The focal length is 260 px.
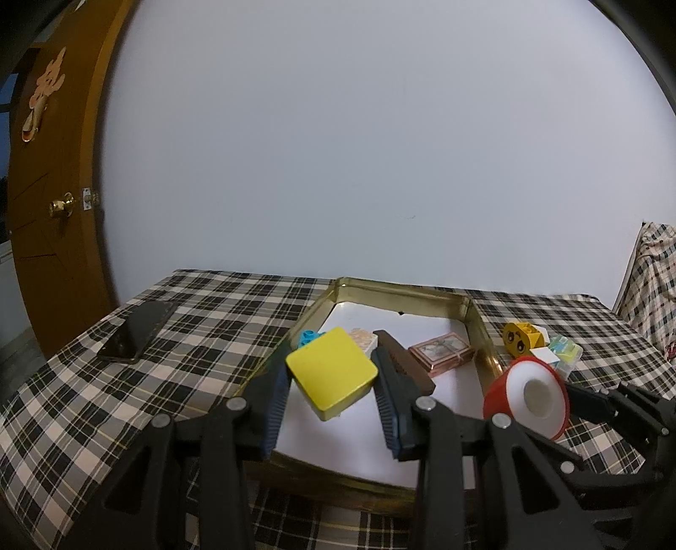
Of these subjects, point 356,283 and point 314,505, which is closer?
point 314,505

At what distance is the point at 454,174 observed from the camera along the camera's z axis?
0.412m

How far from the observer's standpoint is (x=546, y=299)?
1.509 ft

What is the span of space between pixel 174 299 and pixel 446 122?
58.6 centimetres

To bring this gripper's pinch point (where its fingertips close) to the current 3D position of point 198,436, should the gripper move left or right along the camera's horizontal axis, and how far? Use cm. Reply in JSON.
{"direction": "left", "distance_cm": 4.2}

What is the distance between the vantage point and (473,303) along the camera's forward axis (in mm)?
314

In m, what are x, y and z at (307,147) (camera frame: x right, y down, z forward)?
(-0.043, -0.258, 0.420)

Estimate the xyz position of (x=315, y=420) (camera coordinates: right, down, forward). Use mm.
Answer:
(-13, 109, 197)

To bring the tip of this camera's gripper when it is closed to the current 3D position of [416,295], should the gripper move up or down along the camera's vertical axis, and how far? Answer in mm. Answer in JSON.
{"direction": "up", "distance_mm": 26}

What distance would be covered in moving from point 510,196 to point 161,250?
0.789 m

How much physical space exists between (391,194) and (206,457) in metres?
0.470

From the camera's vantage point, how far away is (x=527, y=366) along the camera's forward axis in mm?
139

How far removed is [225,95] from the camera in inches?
14.96

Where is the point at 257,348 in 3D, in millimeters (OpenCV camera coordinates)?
(-86, 69, 290)

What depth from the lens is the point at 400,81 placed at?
1.144 feet

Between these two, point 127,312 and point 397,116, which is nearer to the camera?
point 127,312

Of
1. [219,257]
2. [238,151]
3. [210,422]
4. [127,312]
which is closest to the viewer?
[210,422]

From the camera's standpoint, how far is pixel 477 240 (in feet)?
1.501

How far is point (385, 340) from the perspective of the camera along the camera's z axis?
0.264 metres

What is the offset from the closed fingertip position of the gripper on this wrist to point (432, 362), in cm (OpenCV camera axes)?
(10.2, 3.9, 10.9)

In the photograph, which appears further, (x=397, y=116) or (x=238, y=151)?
(x=238, y=151)

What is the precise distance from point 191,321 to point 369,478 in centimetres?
30.7

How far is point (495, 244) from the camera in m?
0.455

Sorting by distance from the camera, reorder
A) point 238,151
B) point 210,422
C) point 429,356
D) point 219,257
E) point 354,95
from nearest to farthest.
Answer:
point 210,422
point 429,356
point 354,95
point 238,151
point 219,257

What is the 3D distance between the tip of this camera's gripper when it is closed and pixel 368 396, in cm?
11.8

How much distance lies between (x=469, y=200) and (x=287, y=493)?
520mm

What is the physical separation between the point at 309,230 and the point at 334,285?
0.162 metres
